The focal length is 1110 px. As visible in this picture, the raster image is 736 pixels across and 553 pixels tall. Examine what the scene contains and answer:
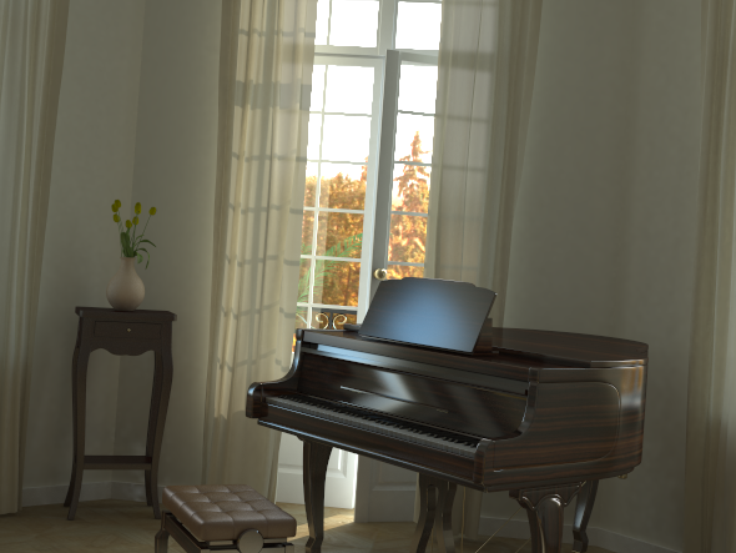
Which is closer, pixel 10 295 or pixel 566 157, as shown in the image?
pixel 10 295

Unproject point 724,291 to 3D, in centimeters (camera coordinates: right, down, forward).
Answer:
(175, 7, 548)

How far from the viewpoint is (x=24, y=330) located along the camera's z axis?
19.4ft

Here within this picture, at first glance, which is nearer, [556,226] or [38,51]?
[38,51]

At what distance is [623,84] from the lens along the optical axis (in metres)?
6.15

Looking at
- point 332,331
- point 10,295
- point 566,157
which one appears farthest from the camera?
point 566,157

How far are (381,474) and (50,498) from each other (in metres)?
1.87

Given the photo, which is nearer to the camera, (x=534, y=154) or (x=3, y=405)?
(x=3, y=405)

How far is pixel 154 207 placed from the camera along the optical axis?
607 centimetres

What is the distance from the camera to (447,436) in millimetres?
4251

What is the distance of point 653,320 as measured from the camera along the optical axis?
19.6ft

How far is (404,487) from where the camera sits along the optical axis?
6.43 m

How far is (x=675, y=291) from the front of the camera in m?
5.87

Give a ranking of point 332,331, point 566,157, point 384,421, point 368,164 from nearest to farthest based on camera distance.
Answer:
1. point 384,421
2. point 332,331
3. point 566,157
4. point 368,164

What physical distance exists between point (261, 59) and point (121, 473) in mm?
2528

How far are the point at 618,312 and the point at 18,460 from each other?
3343 millimetres

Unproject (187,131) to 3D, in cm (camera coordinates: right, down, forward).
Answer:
(-105, -84, 640)

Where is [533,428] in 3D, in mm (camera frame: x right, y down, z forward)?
(590, 542, 3982)

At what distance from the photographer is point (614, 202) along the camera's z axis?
6161 mm

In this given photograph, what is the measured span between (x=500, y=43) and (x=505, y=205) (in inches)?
35.2

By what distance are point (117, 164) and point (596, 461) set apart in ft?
11.3

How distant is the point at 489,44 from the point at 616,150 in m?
0.92

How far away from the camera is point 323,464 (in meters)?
5.22
